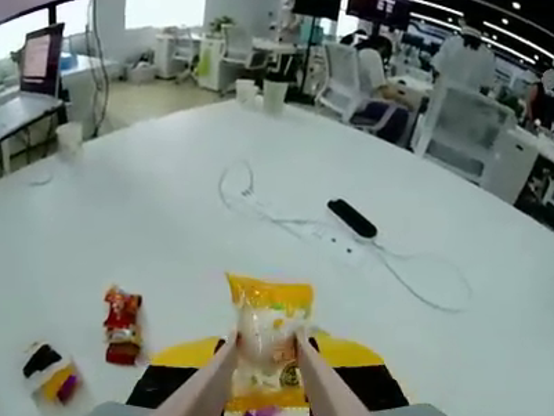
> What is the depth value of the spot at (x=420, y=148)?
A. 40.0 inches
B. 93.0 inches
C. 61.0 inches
C
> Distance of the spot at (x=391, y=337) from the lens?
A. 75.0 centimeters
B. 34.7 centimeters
B
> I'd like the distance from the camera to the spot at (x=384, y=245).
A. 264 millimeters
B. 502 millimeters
B
